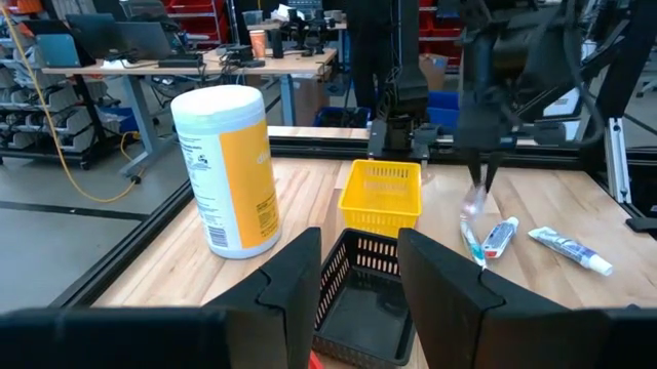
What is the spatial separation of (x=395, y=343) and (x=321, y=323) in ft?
0.27

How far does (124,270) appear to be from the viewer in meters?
0.45

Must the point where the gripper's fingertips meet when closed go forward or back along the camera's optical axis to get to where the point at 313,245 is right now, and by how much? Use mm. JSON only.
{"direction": "back", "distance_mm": 18}

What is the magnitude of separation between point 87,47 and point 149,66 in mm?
547

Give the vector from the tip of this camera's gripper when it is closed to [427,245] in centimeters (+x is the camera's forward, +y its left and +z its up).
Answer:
(-2.0, -1.6, 0.4)

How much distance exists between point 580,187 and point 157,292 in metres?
0.70

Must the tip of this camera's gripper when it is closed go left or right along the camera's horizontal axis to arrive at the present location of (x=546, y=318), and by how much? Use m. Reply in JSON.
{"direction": "right", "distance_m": 0.018}

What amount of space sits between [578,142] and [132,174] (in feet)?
9.07

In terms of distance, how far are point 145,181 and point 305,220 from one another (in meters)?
2.38

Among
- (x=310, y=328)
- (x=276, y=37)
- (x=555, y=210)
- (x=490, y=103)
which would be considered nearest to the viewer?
(x=310, y=328)

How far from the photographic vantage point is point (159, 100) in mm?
3780

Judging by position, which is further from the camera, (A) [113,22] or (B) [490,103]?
(A) [113,22]

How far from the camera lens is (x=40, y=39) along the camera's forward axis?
6.807ft

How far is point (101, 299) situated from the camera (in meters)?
0.40

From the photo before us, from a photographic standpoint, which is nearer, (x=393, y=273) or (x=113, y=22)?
(x=393, y=273)

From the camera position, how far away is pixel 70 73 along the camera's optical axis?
212.7 cm

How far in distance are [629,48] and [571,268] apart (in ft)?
1.25

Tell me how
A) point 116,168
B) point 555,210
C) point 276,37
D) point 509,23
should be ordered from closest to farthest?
point 509,23 < point 555,210 < point 276,37 < point 116,168

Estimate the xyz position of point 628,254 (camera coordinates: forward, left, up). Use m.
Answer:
(0.441, -0.399, -0.090)

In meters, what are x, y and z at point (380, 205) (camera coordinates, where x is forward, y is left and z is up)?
(0.558, -0.082, -0.030)

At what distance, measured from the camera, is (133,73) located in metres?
2.07

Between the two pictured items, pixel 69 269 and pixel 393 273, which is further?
pixel 69 269

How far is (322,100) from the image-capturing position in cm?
269.4

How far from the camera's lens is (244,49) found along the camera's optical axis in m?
2.08

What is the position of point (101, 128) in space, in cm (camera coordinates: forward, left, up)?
(278.2, 194.3, 50.0)

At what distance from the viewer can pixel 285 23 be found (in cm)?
234.3

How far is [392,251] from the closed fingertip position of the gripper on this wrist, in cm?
31.0
